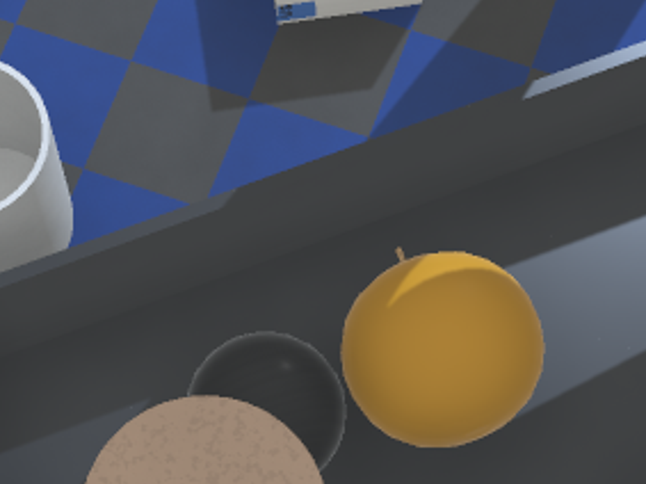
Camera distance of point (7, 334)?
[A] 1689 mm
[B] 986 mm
B
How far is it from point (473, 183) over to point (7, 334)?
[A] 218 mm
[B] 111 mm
A
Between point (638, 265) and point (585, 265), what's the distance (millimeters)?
23 mm.
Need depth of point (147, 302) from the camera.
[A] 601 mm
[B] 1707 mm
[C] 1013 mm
C
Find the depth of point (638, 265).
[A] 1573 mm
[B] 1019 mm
B
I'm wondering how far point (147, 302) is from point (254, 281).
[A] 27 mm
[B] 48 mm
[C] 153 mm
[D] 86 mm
B
